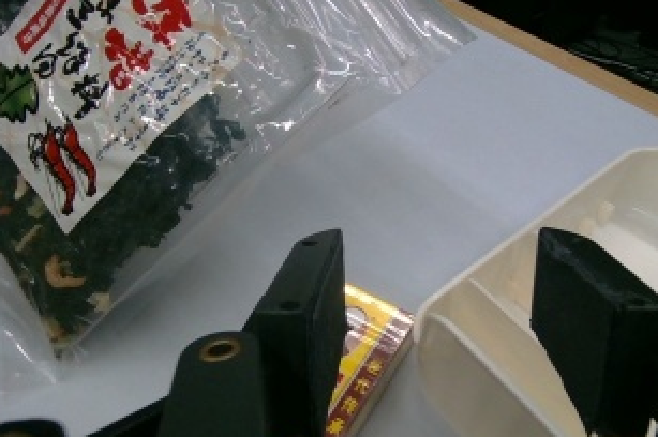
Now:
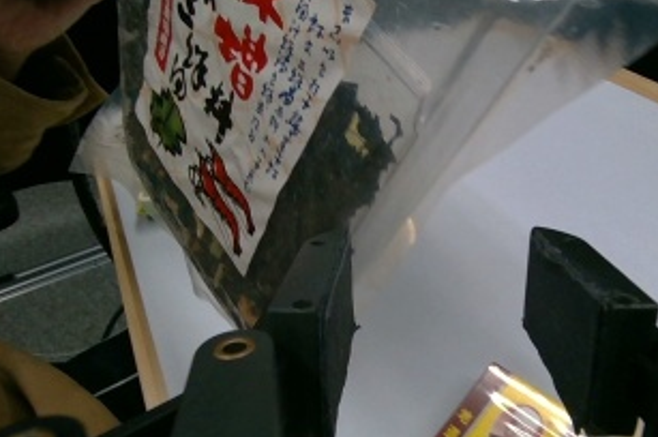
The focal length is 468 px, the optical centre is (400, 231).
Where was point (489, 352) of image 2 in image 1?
hidden
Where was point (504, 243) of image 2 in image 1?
[347, 168]
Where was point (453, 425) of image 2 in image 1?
hidden
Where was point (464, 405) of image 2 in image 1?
hidden
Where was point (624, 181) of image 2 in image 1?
[463, 107]
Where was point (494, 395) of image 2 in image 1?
hidden
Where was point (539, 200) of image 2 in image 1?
[382, 127]
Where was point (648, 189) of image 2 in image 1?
[483, 114]
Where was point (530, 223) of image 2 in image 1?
[373, 149]
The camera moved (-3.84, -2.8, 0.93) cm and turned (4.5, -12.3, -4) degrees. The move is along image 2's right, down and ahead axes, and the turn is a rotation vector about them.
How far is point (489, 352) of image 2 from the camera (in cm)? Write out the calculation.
Match in image 1: hidden, so can't triangulate
Estimated depth ≈ 28.0 cm
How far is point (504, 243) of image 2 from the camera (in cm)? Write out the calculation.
Match in image 1: (347, 168)
Lens distortion: small
Without the rotation = (347, 168) rotated by (-4.5, 12.3, 4) degrees = (451, 205)
Disparity in x = 451 - 504 = -53 px
Pixels from centre = 451 - 400 = 51 px
Depth = (focal length · move right - pixels from centre · move ahead) / disparity = (468 · (-3.84) - 51 · 0.93) / (-53) = (-1797.12 - 47.43) / (-53) = -1844.55 / (-53) = 34.8 cm
